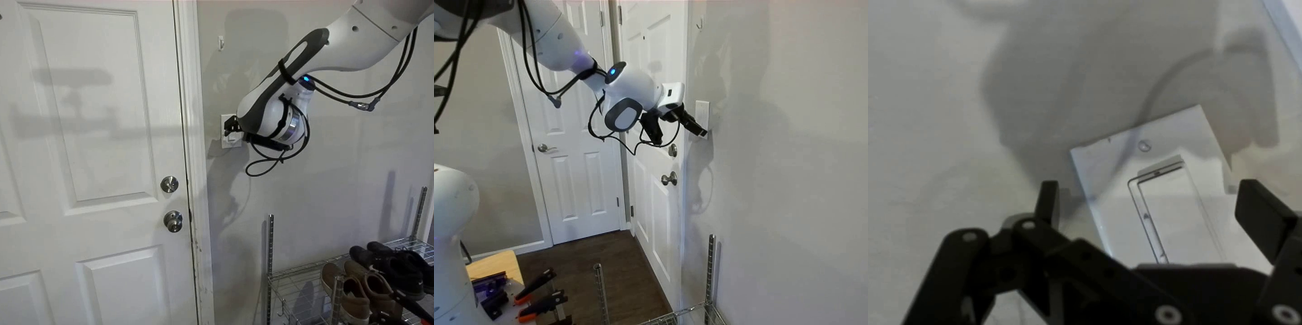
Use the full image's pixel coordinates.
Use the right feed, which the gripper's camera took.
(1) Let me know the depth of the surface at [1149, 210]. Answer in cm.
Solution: Approx. 16.6cm
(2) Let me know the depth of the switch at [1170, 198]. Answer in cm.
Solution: Approx. 16.7cm
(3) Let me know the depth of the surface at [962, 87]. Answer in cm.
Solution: Approx. 19.1cm
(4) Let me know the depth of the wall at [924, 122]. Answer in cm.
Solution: Approx. 18.8cm
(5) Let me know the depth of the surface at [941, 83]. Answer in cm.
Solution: Approx. 19.2cm
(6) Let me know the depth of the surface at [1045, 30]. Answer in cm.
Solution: Approx. 19.7cm
